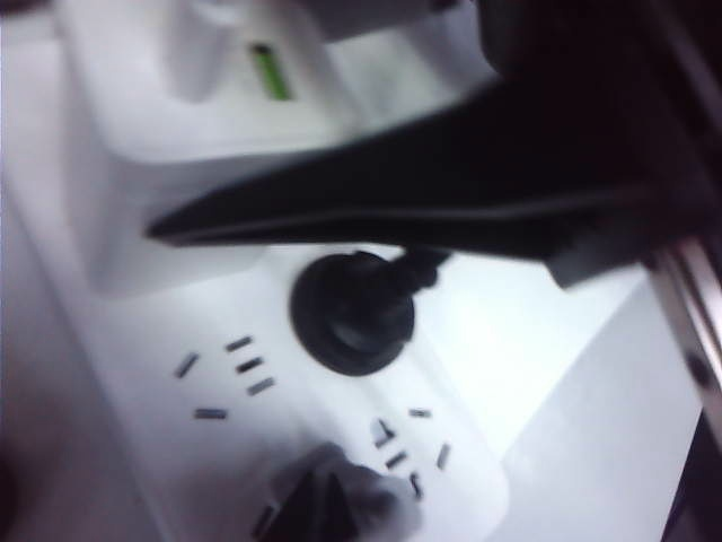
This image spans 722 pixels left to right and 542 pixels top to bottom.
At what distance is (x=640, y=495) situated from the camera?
0.294 meters

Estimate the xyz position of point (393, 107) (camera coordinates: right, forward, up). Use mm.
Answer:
(11, 246, 79)

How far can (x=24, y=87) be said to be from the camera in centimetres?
15.8

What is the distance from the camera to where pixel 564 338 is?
0.774 feet

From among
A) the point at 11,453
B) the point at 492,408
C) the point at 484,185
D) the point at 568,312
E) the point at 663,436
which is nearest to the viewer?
the point at 484,185

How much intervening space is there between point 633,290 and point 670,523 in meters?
0.139

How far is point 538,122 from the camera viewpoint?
0.071 meters

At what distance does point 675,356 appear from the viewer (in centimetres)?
35.8

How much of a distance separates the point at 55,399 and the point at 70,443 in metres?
0.012

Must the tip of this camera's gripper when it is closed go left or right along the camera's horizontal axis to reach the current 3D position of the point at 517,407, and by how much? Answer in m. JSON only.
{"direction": "right", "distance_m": 0.068}

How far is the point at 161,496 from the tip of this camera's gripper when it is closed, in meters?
0.057

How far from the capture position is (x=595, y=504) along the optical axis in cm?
27.8

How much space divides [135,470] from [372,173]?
106mm

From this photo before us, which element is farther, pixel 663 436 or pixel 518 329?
pixel 663 436

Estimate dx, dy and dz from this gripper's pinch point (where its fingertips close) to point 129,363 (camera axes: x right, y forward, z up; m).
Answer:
(-0.054, 0.040, 0.014)

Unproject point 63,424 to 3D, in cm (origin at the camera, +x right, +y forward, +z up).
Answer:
(-8.0, 13.4, -4.0)

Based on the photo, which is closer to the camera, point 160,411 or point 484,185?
point 484,185

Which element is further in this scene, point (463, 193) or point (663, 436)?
point (663, 436)

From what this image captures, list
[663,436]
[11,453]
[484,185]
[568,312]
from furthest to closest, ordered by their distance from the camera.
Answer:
1. [663,436]
2. [568,312]
3. [11,453]
4. [484,185]

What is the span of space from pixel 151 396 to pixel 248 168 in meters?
0.081

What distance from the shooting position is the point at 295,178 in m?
0.081

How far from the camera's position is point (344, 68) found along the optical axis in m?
0.241

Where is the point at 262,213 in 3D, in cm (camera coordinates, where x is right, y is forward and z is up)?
(-1.7, 8.2, 0.9)

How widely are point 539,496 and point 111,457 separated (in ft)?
0.694

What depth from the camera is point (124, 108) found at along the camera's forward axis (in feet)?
0.236

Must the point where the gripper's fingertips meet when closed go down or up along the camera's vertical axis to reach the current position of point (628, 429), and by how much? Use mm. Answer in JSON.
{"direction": "down", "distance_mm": 57}
